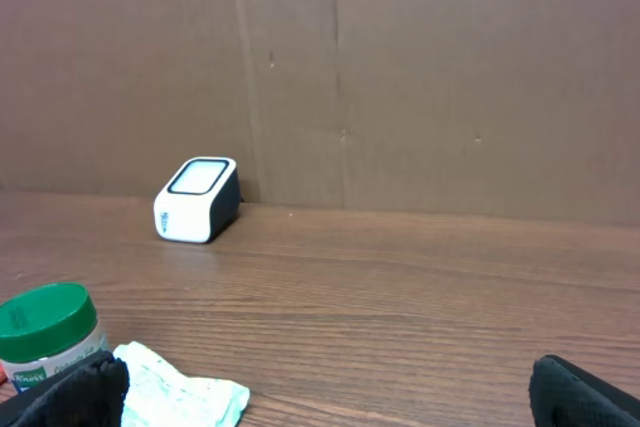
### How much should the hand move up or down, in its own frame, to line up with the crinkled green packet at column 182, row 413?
down by 17.9 cm

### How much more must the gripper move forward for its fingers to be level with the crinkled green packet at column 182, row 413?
about 14.1 cm

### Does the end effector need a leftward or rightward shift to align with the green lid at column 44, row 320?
left

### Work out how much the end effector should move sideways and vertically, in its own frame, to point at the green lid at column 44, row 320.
left by 18.7 cm, down by 9.2 cm

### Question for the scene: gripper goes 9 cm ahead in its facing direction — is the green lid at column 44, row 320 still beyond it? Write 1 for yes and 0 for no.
1

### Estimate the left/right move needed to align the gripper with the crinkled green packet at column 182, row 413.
left by 11.4 cm

